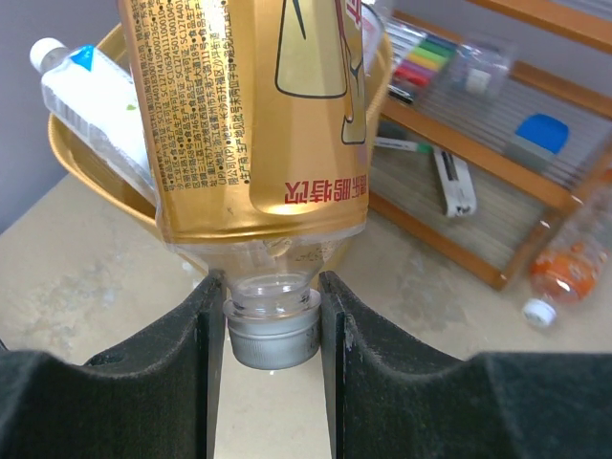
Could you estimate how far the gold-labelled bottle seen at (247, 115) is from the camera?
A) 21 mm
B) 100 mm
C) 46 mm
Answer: B
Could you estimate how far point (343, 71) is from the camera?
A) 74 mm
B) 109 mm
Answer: B
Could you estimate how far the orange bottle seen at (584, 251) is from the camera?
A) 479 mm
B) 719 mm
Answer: A
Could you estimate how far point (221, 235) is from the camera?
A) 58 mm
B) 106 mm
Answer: B
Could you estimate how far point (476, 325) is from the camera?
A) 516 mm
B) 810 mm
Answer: A
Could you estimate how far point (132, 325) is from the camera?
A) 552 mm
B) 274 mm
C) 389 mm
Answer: A
